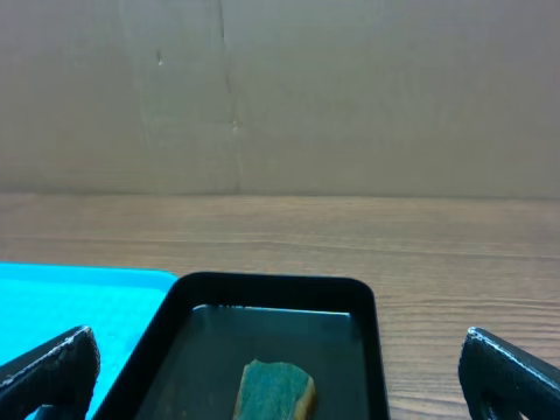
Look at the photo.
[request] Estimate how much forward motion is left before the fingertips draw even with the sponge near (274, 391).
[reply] 11 cm
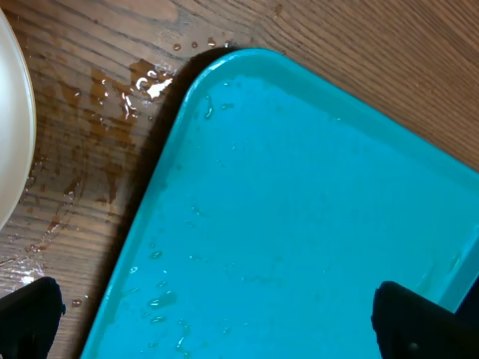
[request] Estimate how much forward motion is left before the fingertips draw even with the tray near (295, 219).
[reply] 15 cm
